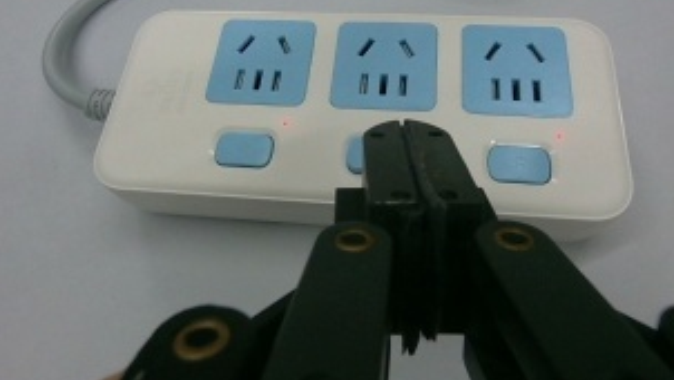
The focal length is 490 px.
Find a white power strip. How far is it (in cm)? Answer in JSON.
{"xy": [360, 112], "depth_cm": 15.3}
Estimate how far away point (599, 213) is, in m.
0.135
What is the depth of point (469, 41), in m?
0.162
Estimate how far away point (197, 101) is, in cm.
16.0
